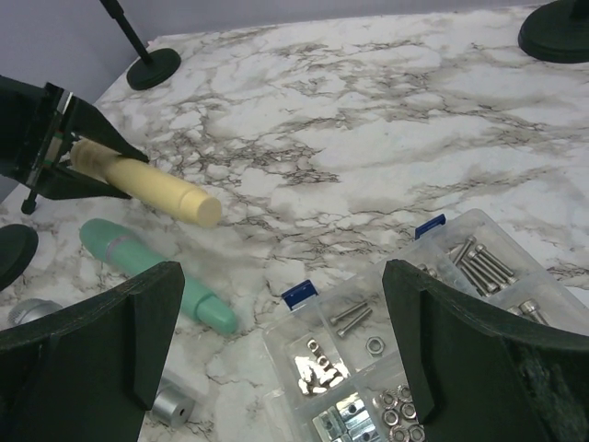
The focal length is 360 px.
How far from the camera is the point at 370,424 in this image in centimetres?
25.1

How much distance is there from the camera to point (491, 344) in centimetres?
6.8

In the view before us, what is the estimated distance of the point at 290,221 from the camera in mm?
383

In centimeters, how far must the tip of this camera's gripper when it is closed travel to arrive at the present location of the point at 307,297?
15.3

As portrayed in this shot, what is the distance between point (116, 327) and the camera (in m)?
0.095

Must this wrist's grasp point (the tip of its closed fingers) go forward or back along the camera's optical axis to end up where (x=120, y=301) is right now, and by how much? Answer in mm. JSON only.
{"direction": "back", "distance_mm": 50}

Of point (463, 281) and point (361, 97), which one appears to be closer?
point (463, 281)

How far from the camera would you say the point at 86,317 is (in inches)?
3.46

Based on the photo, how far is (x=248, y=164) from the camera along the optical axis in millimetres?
455

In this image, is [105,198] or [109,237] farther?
[105,198]

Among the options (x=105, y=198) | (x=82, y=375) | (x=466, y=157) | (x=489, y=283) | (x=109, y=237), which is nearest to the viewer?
(x=82, y=375)

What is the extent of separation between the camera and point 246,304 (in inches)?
13.51

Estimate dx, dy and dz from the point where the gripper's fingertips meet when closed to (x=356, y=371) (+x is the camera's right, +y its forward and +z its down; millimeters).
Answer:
(52, 129, 95)

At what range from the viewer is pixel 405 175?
372 millimetres

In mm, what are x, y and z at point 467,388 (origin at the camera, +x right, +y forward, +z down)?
(37, 78, 36)

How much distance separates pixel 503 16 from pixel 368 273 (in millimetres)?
409

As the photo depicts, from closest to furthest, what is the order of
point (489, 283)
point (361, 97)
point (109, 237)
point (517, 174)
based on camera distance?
point (489, 283)
point (517, 174)
point (109, 237)
point (361, 97)

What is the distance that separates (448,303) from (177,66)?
700 millimetres

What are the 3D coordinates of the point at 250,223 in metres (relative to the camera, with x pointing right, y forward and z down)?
(-0.051, 0.398, 0.000)

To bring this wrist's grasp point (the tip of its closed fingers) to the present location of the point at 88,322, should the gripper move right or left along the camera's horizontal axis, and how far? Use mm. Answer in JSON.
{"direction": "left", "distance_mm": 43}

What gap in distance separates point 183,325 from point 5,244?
0.323m

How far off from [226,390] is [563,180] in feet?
1.135

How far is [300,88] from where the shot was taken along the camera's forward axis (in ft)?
1.684

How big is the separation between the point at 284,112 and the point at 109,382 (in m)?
0.445

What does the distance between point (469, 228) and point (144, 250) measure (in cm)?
31.9

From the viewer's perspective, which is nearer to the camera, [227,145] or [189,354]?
[189,354]

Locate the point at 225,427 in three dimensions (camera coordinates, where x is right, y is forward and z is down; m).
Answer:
(-0.057, 0.285, 0.163)
